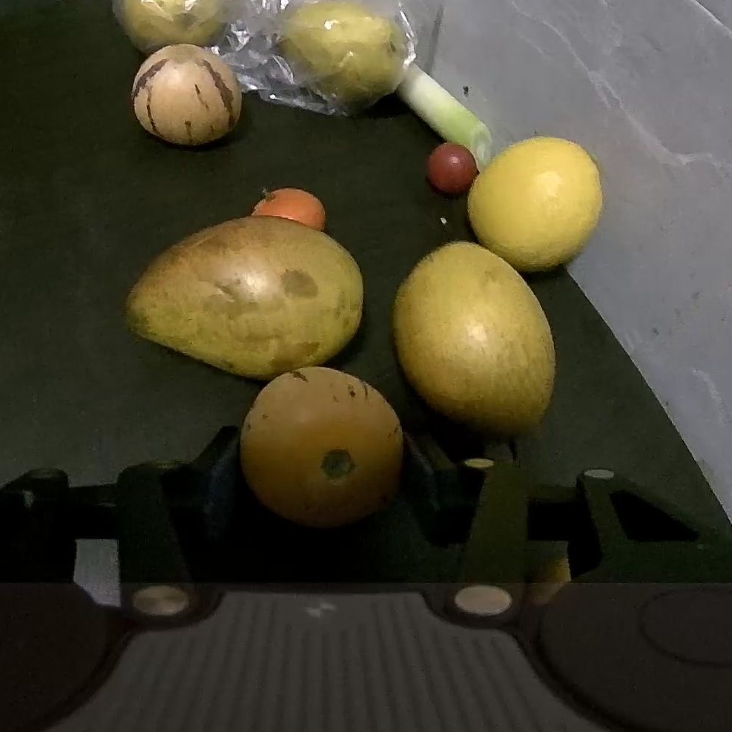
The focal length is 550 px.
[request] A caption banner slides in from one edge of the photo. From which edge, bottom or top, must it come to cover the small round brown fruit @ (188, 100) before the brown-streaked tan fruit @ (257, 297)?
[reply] Top
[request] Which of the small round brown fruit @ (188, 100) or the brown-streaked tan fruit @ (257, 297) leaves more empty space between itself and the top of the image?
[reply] The brown-streaked tan fruit
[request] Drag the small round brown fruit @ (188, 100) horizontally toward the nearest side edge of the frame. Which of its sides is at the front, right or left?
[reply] Left
